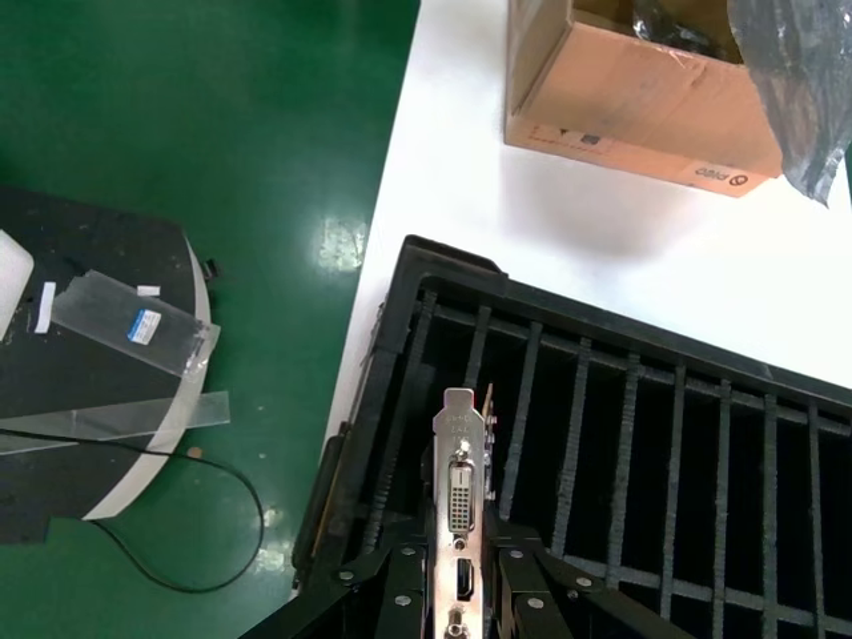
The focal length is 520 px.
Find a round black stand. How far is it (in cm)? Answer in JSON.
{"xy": [93, 386], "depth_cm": 82.7}
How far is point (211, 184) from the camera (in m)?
1.238
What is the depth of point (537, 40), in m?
0.506
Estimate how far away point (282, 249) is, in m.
1.226
